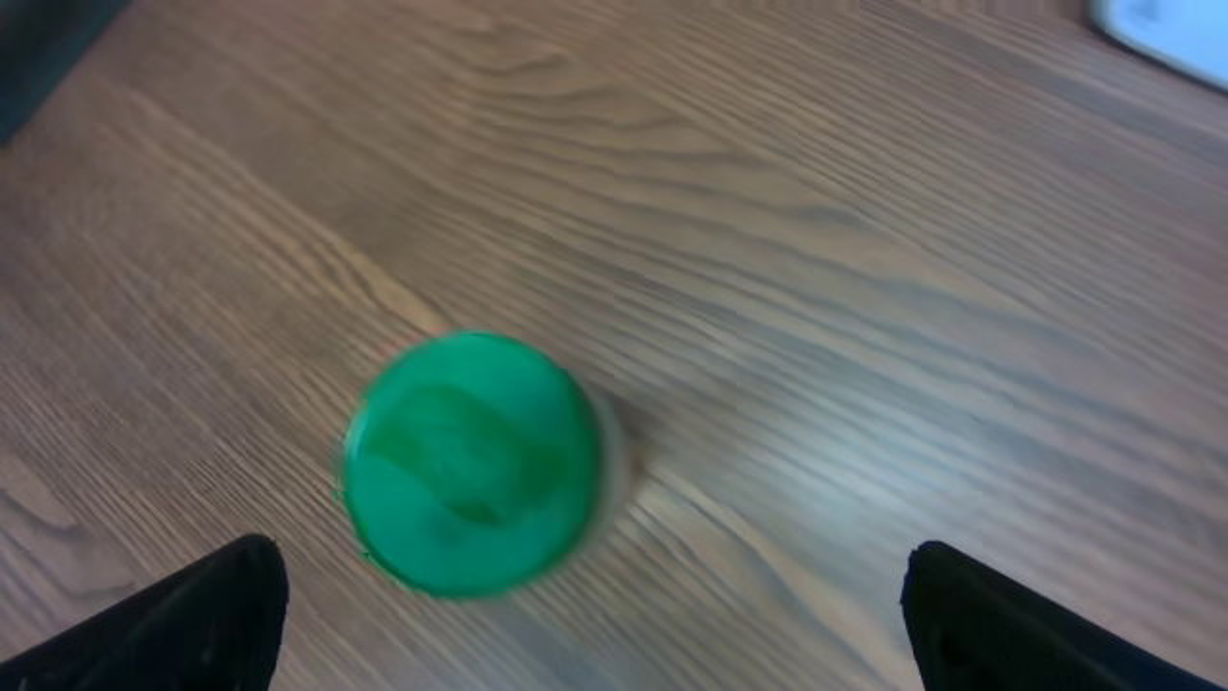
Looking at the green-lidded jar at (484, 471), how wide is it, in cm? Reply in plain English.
In reality, the green-lidded jar at (484, 471) is 6.6 cm wide.

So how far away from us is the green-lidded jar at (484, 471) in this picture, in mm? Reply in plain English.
The depth of the green-lidded jar at (484, 471) is 151 mm.

